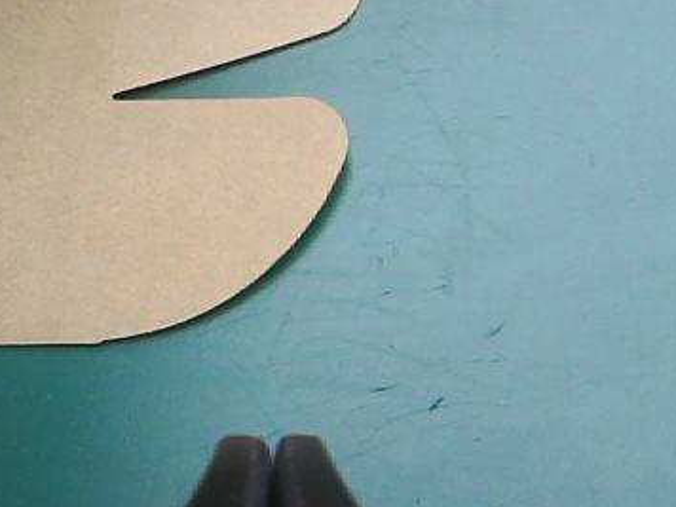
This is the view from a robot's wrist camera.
Query: In the actual world, the teal-green cover near (x=564, y=225) is how far from the spot at pixel (x=376, y=122)?
Result: 0.078 metres.
Query: Straight-line distance, the spot at pixel (x=354, y=361) to the spot at pixel (x=111, y=245)?
Result: 0.100 metres.
Query: Estimate the camera's range to the spot at pixel (x=48, y=297).
Result: 0.339 metres.
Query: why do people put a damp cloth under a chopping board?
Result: It stops the board from sliding around while you cut.
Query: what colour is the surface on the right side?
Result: Light teal blue
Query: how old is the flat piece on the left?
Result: Can't tell its age from a photo.
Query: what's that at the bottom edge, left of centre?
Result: The dark tips of the gripper
Query: Along the viewing direction, how far away is the teal-green cover near (x=564, y=225)?
Result: 0.337 metres.
